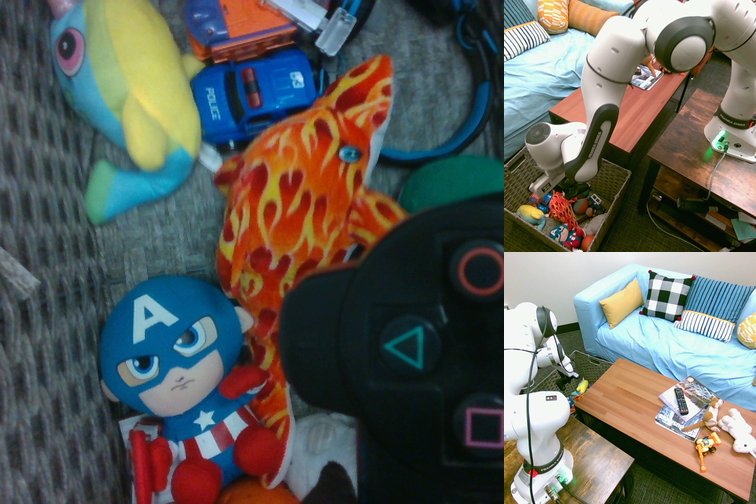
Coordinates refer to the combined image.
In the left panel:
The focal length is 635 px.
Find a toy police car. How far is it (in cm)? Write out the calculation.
Pixel: (253, 95)
Edge pixels: (200, 111), (315, 86)
Size in the image = √((315 - 200)² + (111 - 86)²) = 118 px
Actual size ≈ 9.1 cm
Depth = focal length · actual size / size in the image = 635 · 9.1 / 118 = 49.0 cm
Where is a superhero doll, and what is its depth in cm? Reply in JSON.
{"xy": [185, 394], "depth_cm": 42.2}
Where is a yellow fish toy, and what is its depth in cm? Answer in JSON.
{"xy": [137, 95], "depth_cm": 45.1}
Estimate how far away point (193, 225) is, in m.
0.521
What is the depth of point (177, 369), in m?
0.418
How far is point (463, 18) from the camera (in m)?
0.514
